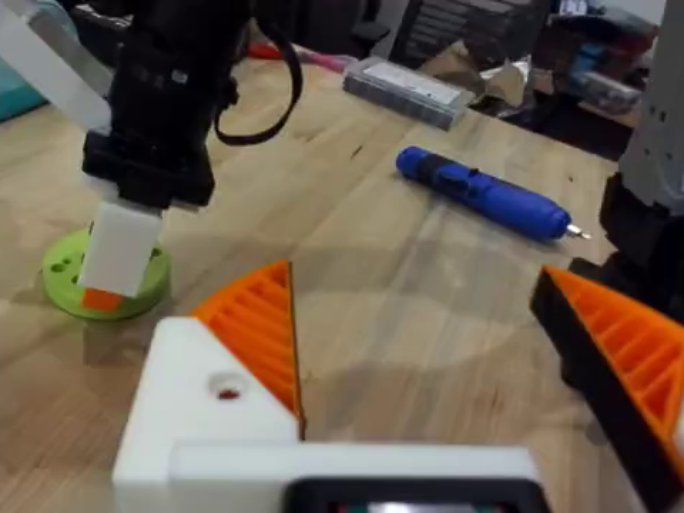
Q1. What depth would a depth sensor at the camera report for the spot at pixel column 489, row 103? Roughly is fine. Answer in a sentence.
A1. The spot at pixel column 489, row 103 has a depth from the camera of 158 cm.

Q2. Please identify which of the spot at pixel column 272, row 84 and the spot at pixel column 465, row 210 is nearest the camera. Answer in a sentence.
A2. When the spot at pixel column 272, row 84 and the spot at pixel column 465, row 210 are compared by distance to the camera, the closer is the spot at pixel column 465, row 210.

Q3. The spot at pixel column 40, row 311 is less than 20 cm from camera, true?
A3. No.

